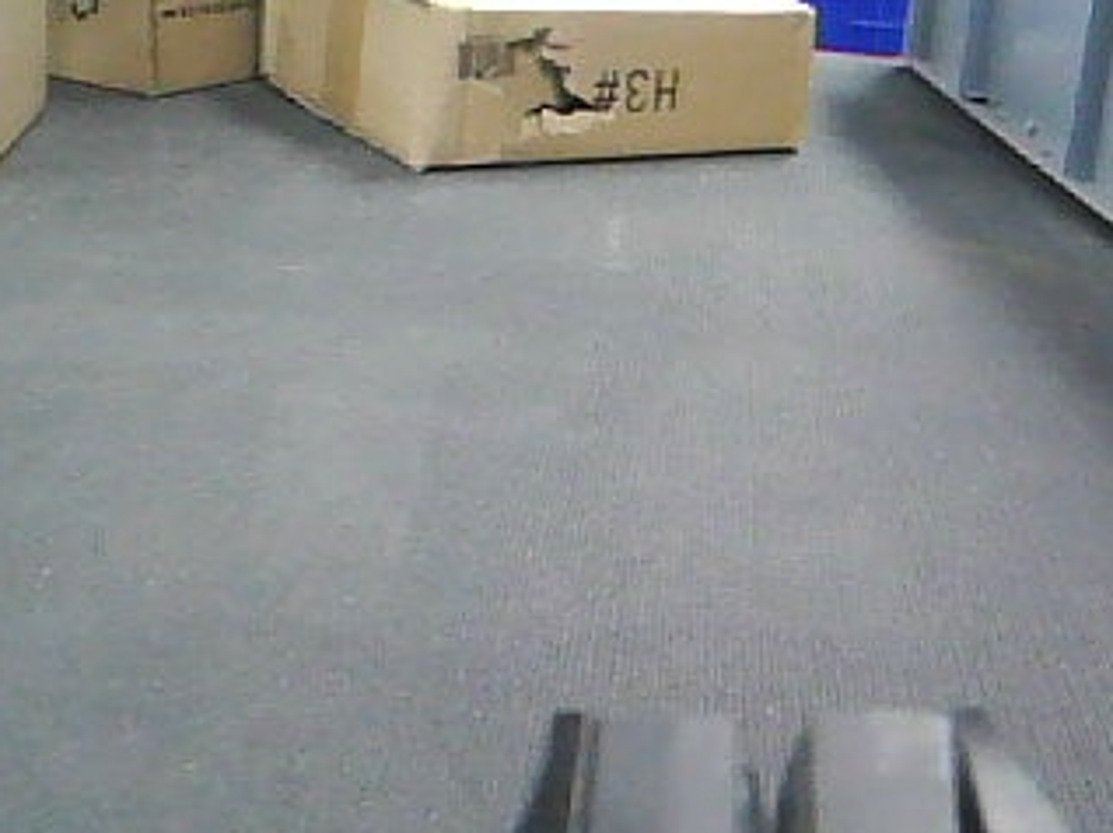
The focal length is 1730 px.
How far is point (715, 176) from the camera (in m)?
0.940
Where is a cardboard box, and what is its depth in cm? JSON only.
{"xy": [453, 57], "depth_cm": 88.2}
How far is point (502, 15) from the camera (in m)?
0.891
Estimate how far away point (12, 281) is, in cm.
68.3
